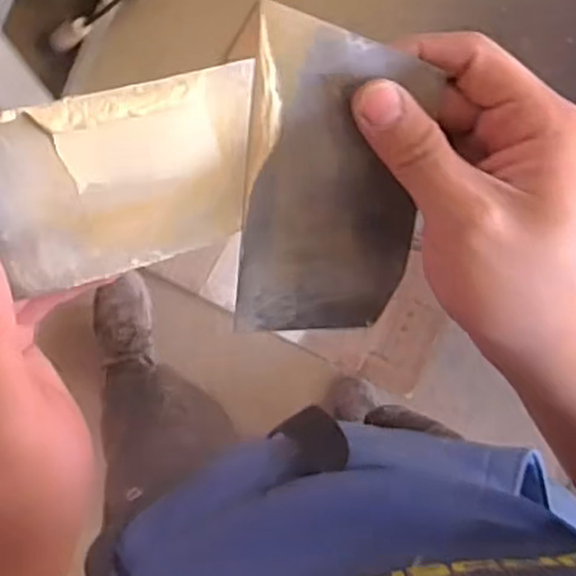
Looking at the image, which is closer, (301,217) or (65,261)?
(65,261)

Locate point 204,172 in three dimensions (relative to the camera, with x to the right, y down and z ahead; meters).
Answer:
(-0.032, -0.044, 0.286)

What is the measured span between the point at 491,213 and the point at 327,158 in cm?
6.8

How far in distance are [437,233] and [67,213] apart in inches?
5.29

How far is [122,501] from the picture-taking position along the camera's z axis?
791 mm

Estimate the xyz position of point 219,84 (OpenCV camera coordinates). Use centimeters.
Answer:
(-2.5, -7.4, 26.6)

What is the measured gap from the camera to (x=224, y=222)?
0.303m

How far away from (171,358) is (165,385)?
21.36 inches

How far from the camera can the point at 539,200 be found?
274mm

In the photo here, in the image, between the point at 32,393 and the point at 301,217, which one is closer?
the point at 32,393

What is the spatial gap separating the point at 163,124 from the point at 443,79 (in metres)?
0.109

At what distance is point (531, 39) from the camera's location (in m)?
1.993

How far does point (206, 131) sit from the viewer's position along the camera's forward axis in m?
0.275

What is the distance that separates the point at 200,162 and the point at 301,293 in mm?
83

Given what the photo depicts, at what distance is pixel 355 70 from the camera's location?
278 mm

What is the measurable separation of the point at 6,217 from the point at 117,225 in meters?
0.040

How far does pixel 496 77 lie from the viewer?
274 millimetres

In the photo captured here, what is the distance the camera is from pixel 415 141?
0.917ft

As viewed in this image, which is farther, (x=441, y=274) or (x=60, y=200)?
(x=441, y=274)

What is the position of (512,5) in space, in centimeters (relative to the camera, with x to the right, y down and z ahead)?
(63.1, -79.5, 206.1)

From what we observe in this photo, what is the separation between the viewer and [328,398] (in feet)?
5.282
